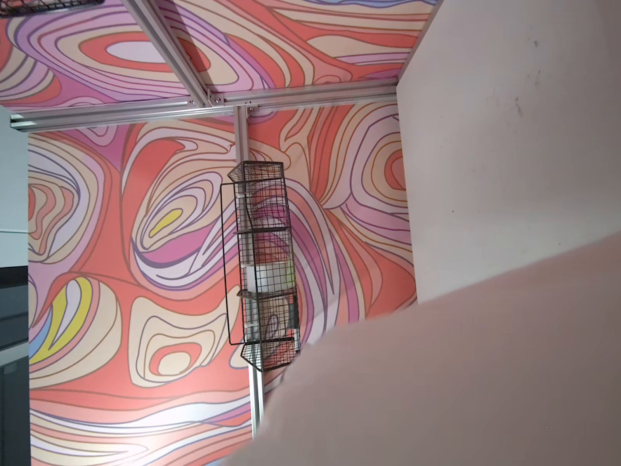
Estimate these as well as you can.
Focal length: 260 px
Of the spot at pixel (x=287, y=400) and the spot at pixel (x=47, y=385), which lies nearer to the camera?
The spot at pixel (x=287, y=400)
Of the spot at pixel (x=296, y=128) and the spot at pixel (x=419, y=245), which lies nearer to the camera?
The spot at pixel (x=419, y=245)
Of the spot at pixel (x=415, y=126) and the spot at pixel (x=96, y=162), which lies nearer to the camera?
The spot at pixel (x=415, y=126)
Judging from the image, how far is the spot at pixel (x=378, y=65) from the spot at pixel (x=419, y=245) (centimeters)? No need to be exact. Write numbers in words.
Thirty-eight centimetres
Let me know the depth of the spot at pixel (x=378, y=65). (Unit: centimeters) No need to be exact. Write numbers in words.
Fifty-nine centimetres
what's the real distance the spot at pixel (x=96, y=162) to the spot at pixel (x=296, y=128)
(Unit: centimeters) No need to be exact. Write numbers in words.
Fifty-two centimetres
